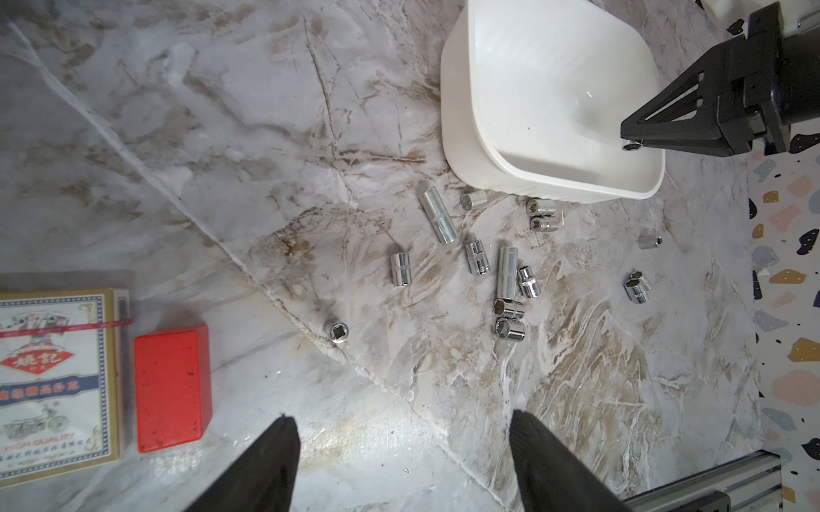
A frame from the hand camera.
- Suppose the dozen loose sockets stays put and the red block at (171, 386) is blown toward it. Would the red block at (171, 386) drift to the right in the photo?
- Yes.
- Sweeping the gripper from the image's right edge toward its left edge, which object does it meet first, the dozen loose sockets or the red block at (171, 386)?
- The dozen loose sockets.
- If the dozen loose sockets and the red block at (171, 386) swapped places, would the dozen loose sockets look smaller to the camera afterward?
- No.
